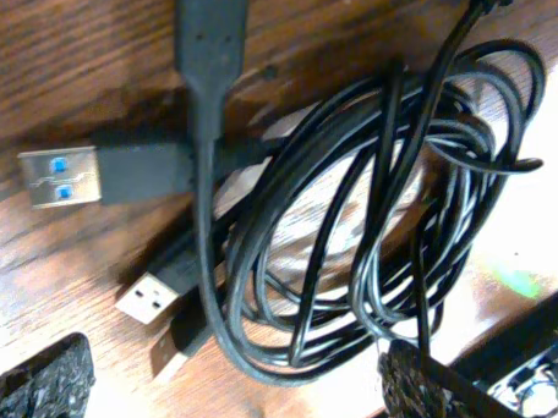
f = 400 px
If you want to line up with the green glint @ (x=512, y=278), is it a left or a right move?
right
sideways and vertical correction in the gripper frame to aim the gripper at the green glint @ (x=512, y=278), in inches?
right: 7.1 in, down: 3.2 in
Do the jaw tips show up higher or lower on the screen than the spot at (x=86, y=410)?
higher
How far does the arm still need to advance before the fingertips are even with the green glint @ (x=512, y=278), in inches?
6.0 in
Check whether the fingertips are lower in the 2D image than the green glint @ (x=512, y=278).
yes
